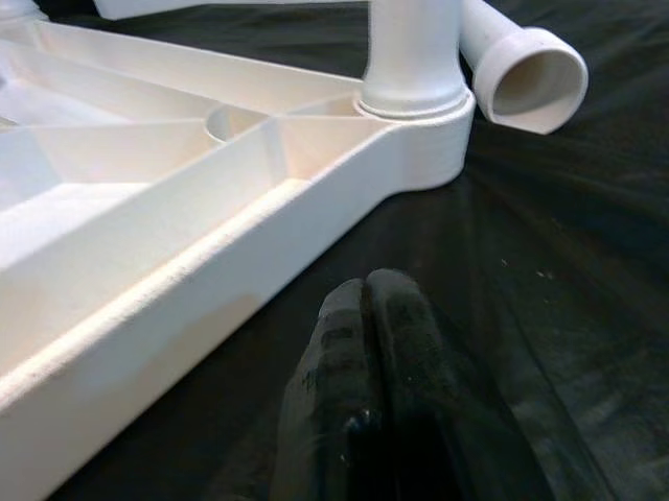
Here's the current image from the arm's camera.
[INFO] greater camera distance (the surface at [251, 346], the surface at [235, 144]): The surface at [235, 144].
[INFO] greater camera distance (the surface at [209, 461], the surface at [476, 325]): The surface at [476, 325].
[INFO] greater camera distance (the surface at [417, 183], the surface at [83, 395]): The surface at [417, 183].
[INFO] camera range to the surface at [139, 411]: 0.118 m.
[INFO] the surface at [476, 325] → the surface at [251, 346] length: 0.072 m.
